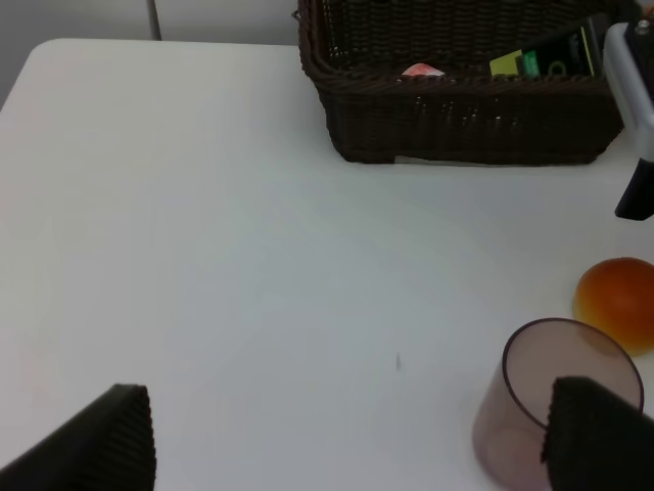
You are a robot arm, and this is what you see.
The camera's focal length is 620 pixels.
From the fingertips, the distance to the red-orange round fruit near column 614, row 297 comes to 33.5 centimetres.
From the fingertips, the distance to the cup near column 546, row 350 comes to 24.2 centimetres.
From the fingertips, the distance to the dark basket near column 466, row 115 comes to 40.8 centimetres.
